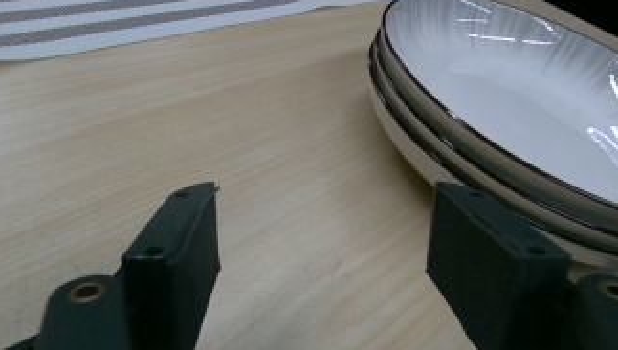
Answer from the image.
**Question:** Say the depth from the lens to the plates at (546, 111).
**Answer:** 10.0 inches

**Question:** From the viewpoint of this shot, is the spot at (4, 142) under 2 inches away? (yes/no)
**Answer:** No

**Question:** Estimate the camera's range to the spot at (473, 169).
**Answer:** 5.9 inches

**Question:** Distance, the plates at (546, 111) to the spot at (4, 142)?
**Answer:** 11.0 inches

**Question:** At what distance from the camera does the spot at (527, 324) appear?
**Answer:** 2.8 inches

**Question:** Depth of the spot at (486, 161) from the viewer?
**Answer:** 5.8 inches

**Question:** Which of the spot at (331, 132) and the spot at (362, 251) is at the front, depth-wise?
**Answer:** The spot at (362, 251)

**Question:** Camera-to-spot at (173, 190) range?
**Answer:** 6.3 inches

